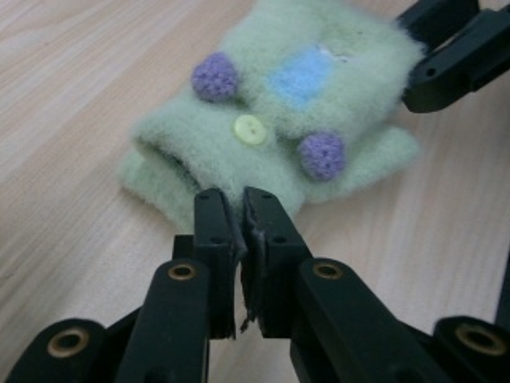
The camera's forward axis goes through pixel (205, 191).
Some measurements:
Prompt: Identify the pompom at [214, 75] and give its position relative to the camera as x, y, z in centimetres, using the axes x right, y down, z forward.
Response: (0.2, -3.3, 9.7)

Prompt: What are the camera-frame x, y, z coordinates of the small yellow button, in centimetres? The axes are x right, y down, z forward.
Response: (1.2, -1.8, 9.8)

